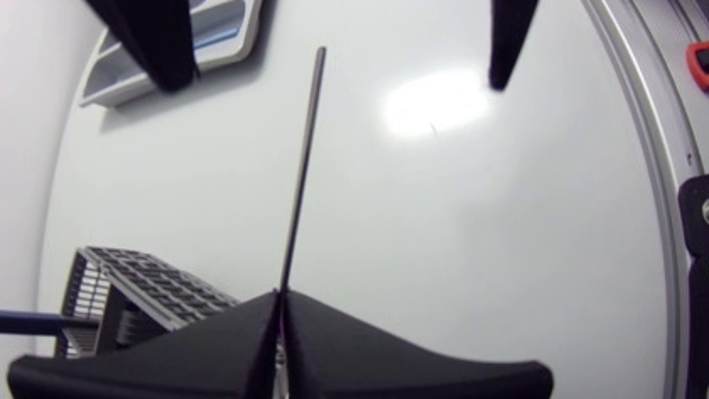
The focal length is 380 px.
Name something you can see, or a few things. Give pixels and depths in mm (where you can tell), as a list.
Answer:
- basket (137,295): 198 mm
- organizer (200,22)

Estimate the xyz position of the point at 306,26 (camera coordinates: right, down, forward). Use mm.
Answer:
(-43, -173, 354)

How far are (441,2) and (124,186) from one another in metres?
0.438

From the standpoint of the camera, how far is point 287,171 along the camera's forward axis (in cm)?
31.7

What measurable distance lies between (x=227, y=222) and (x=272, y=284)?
0.265 ft

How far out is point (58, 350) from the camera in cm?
24.0

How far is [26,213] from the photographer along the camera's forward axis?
1.797 ft

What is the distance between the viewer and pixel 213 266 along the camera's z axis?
330 mm

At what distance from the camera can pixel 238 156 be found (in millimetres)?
350

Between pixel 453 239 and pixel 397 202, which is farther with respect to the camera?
pixel 397 202

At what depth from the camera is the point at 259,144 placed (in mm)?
341

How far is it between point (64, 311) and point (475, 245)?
32.4cm

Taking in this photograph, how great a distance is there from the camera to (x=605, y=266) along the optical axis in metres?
0.194

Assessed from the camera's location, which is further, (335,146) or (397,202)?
(335,146)

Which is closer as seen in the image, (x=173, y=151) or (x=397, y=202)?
(x=397, y=202)

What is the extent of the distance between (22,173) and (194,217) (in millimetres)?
539

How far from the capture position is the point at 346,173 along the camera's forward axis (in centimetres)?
29.1

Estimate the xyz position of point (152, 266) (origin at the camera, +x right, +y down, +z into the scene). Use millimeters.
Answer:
(-160, 54, 273)
